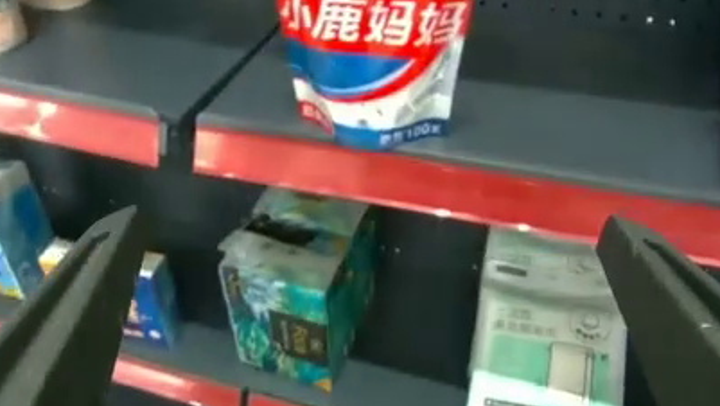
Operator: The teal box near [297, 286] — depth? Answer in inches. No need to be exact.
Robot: 24 in
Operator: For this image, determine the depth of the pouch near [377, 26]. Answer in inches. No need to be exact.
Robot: 17 in
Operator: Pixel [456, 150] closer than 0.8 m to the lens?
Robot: yep
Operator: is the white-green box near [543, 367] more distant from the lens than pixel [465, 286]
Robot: nope
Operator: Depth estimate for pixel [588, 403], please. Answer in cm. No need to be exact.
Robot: 66 cm
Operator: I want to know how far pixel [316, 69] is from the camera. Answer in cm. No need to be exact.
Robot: 45 cm
